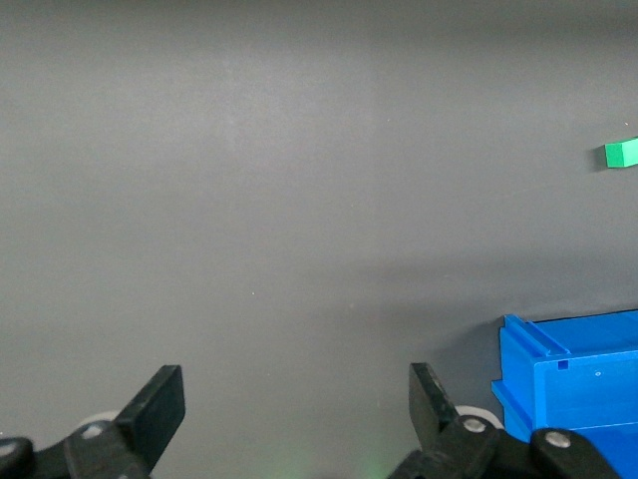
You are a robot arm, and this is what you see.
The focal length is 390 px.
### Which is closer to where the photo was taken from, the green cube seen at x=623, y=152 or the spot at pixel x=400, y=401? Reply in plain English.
The green cube seen at x=623, y=152 is closer.

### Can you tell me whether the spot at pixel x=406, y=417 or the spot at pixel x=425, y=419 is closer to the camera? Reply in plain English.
The spot at pixel x=425, y=419.

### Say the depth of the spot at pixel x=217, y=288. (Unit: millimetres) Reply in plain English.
About 625 millimetres.

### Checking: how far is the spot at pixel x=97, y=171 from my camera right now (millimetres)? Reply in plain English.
It's about 592 millimetres away.

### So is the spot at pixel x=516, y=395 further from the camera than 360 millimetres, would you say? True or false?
true

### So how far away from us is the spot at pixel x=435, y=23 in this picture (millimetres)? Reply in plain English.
It's roughly 540 millimetres from the lens.

